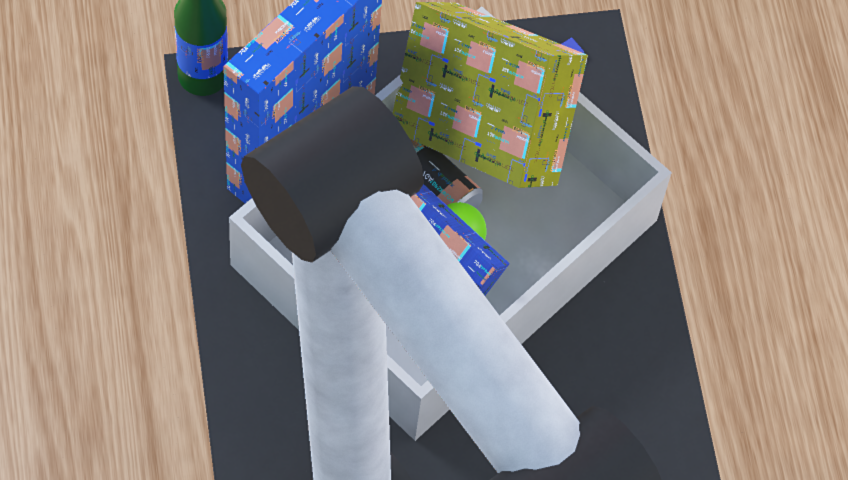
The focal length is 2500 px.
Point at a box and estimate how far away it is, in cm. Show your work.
Pixel: (488, 93)
Endpoints: (460, 161), (513, 26)
Size in pixels = √((513 − 460)² + (161 − 26)²) = 145 px
Real size ≈ 16.1 cm
Depth = focal length × real size ÷ size in pixels = 2500 × 16.1 ÷ 145 = 277.6 cm
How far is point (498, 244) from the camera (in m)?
2.892
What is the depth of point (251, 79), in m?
2.649
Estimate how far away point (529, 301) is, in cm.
273.4
